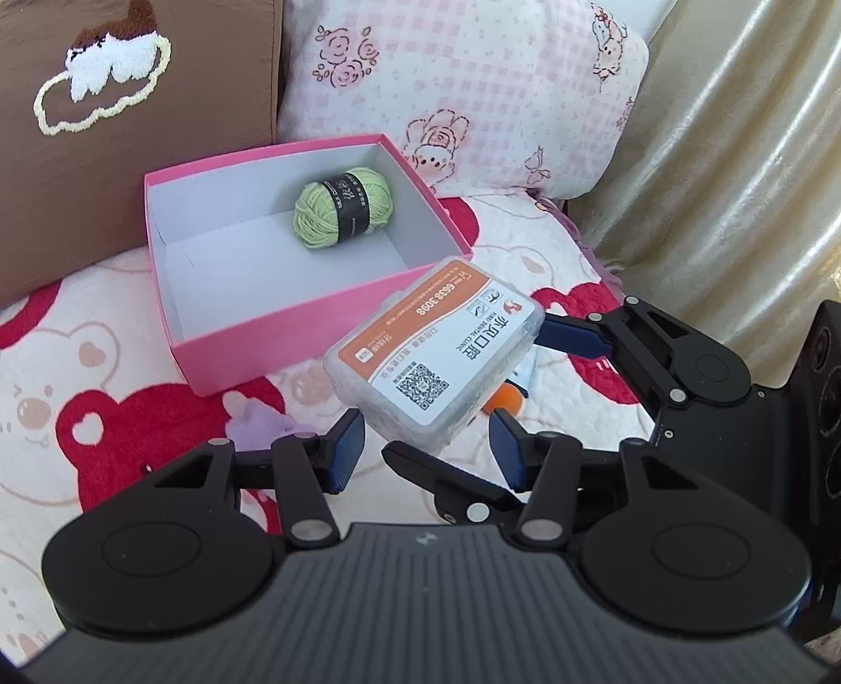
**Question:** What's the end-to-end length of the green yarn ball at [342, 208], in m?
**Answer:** 0.121 m

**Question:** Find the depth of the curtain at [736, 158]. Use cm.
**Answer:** 56.0 cm

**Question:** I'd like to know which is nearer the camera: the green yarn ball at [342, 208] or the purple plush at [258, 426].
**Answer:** the purple plush

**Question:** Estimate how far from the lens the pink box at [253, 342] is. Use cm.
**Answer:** 29.1 cm

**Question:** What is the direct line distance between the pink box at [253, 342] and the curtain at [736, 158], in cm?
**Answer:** 89.8 cm

